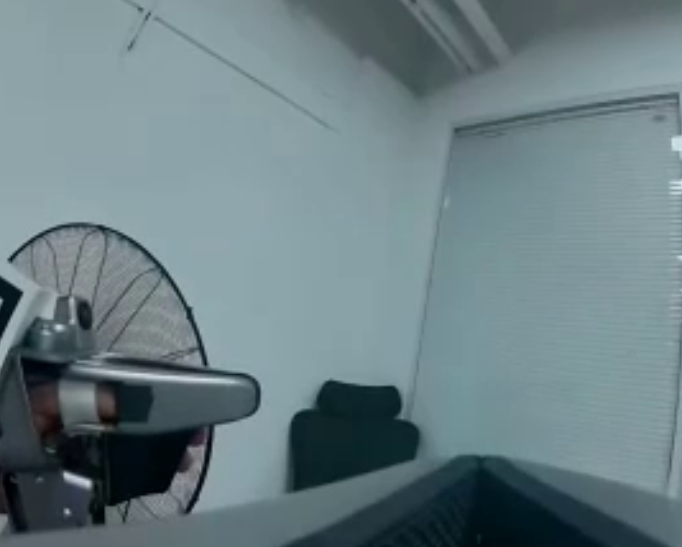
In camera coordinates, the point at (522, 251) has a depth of 140.3 centimeters.
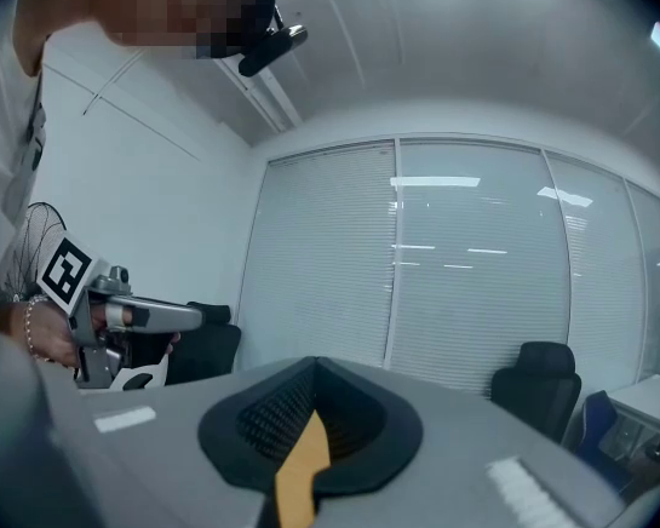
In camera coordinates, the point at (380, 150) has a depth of 115.2 centimeters.
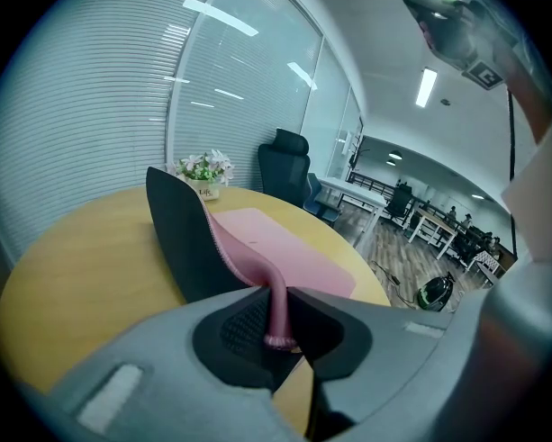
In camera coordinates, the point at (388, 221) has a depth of 340.1 centimeters.
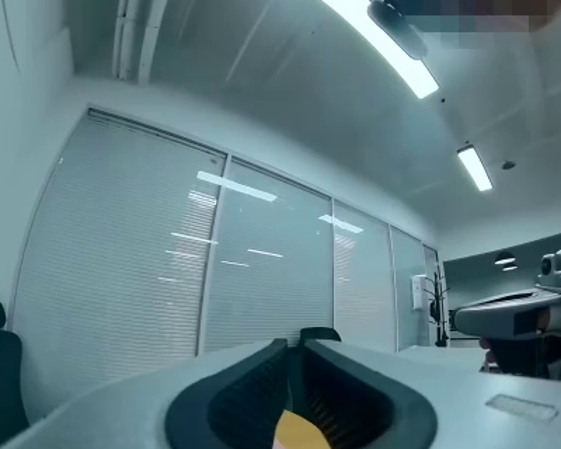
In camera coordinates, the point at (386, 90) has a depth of 210.1 centimeters.
